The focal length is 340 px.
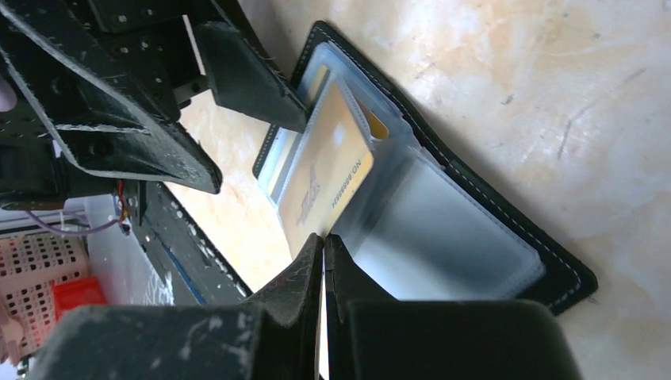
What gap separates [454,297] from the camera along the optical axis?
135 millimetres

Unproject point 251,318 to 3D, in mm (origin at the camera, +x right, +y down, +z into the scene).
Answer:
(-8, 12, 32)

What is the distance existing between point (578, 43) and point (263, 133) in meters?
0.170

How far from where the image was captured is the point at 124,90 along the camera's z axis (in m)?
0.126

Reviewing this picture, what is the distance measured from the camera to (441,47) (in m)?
0.129

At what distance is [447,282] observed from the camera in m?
0.136

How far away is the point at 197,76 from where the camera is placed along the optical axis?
209 mm

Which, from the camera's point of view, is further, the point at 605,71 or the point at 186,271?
the point at 186,271

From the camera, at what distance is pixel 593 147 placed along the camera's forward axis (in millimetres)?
100

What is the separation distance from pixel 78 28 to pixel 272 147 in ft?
0.351

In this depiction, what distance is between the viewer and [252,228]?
9.85 inches

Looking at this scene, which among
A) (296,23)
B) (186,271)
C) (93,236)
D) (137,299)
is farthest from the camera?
(93,236)

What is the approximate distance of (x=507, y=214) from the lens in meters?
0.117

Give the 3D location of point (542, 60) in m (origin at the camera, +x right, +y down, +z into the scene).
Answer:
(0.065, -0.040, 0.106)

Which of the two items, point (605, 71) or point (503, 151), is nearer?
point (605, 71)

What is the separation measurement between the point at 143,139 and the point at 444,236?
129 millimetres

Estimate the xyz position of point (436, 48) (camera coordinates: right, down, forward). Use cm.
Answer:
(3.8, -5.4, 13.0)

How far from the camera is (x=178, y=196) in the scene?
35.1cm

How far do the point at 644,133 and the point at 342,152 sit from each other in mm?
93

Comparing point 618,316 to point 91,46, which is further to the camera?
point 91,46

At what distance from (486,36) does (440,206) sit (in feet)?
0.204

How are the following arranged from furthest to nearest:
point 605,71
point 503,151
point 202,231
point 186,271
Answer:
point 186,271, point 202,231, point 503,151, point 605,71

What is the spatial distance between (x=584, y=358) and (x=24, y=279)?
95.4 centimetres
